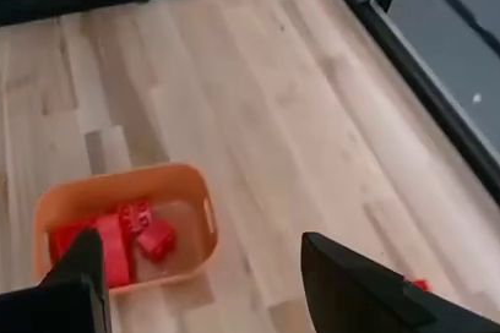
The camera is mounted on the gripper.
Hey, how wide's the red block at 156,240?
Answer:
37mm
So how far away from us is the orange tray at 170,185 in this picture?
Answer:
403mm
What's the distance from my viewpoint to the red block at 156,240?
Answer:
377mm
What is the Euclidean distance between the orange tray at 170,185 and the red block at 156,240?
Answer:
59mm
